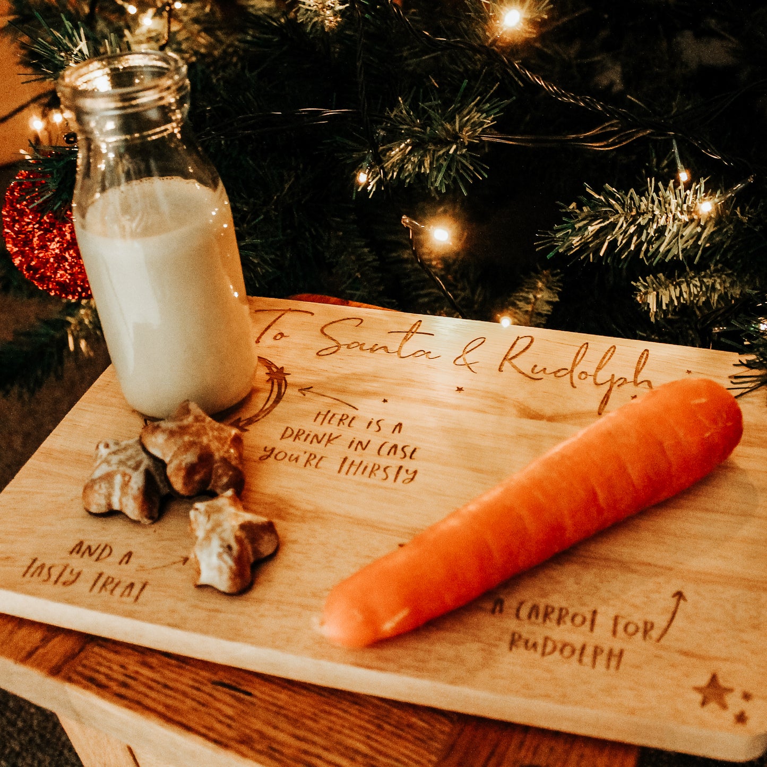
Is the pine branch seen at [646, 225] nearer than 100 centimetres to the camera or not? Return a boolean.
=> True
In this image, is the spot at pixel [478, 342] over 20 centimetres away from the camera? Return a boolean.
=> True
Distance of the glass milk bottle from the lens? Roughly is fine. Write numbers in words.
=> Thirty-five centimetres
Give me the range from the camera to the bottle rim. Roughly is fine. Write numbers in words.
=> Thirty-three centimetres
